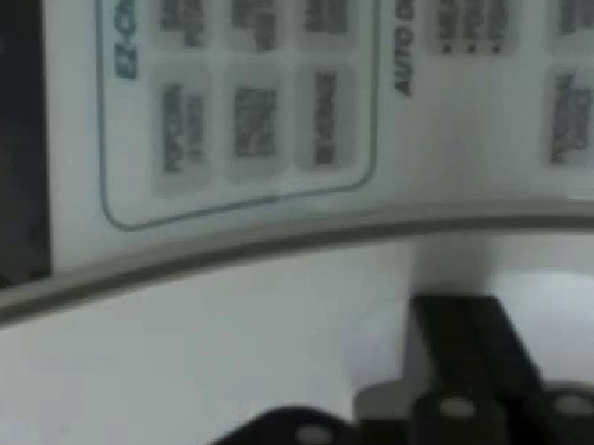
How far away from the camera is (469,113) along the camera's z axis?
17.2cm

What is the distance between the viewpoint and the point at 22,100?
15.9 cm

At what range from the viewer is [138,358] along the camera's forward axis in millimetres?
164

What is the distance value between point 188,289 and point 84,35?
0.043 metres

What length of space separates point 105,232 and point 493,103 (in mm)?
68

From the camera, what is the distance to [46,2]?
15.8cm

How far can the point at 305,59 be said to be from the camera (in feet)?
0.545

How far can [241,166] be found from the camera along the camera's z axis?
0.547 feet

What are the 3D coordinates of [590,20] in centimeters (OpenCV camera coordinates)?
(4.9, -3.4, 17.3)

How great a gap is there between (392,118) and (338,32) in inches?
0.66

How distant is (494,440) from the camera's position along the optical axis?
0.120m

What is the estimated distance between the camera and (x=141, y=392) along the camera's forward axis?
0.542 feet

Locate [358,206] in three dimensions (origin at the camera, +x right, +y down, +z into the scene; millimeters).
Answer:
(10, -3, 171)

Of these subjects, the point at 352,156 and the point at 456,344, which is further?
the point at 352,156

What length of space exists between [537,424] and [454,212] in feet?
0.184

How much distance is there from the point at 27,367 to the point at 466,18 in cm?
9.1

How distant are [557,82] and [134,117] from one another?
0.071m

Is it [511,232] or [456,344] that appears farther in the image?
[511,232]

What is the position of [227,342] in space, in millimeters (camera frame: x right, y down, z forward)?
(-11, 20, 166)

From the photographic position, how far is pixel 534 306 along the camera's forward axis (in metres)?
0.175
